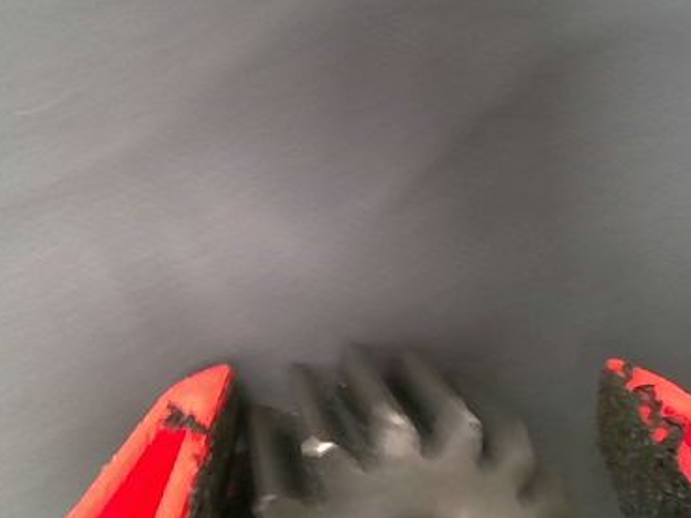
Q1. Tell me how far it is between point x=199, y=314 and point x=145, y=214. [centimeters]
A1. Roughly 1.6 centimeters.

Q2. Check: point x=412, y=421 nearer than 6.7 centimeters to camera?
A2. no

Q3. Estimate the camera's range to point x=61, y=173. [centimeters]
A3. It's roughly 9.7 centimeters from the lens.

